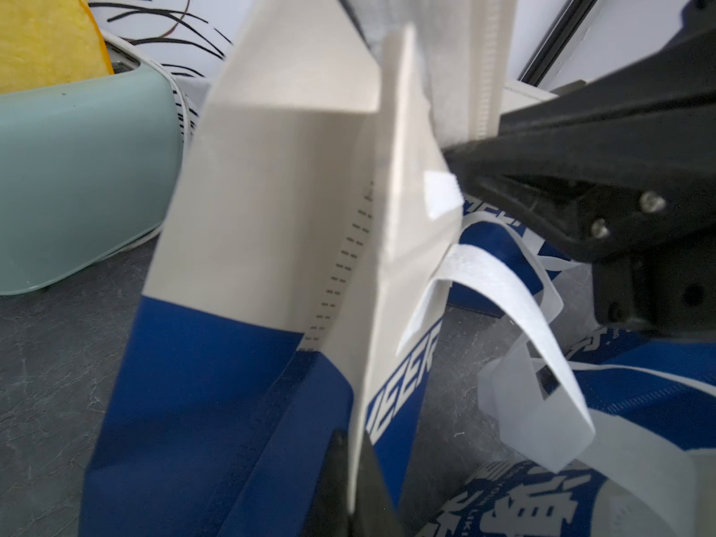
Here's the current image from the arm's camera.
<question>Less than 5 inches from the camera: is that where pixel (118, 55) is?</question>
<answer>nope</answer>
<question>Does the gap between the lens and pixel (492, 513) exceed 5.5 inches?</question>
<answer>yep</answer>
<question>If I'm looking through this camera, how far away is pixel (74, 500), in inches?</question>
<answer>Measured from the camera, pixel (74, 500) is 8.7 inches away.</answer>
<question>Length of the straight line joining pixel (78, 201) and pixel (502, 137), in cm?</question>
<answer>distance from pixel (78, 201) to pixel (502, 137) is roughly 34.6 centimetres</answer>
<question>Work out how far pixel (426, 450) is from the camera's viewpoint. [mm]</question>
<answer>Looking through the camera, pixel (426, 450) is about 328 millimetres away.</answer>
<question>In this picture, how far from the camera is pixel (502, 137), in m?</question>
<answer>From the viewpoint of this photo, pixel (502, 137) is 0.099 metres away.</answer>
